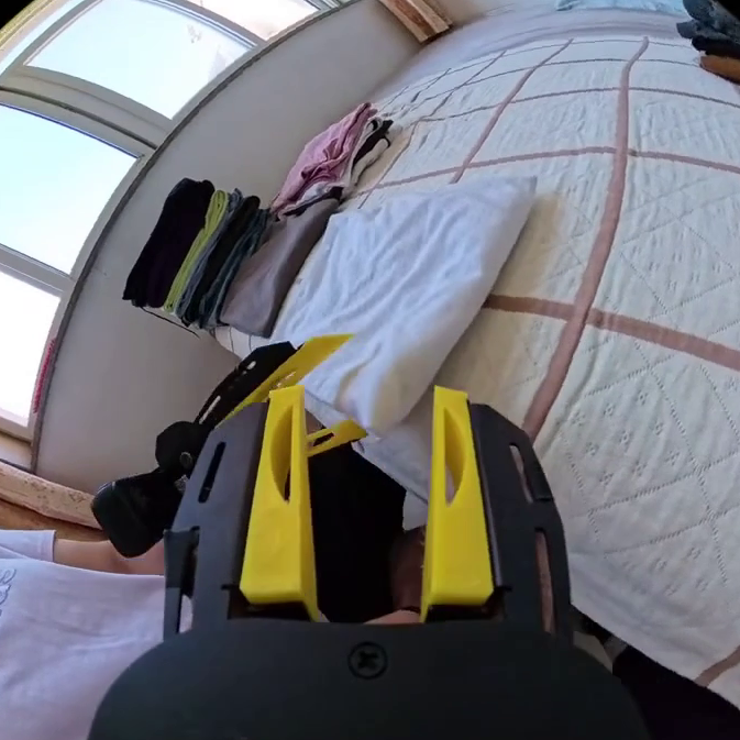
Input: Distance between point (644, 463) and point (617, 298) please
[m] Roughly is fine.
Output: approx. 0.10 metres
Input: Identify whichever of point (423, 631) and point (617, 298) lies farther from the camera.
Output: point (617, 298)
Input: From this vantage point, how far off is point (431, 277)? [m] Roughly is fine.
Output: approx. 0.23 metres
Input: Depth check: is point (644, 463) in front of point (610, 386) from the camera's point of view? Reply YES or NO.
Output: YES
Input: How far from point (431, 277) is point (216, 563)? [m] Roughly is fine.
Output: approx. 0.22 metres
